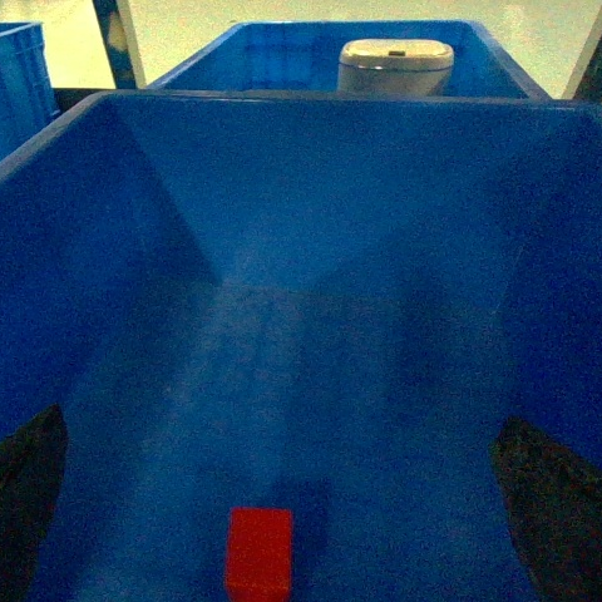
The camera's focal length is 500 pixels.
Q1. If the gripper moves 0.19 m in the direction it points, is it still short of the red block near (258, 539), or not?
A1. no

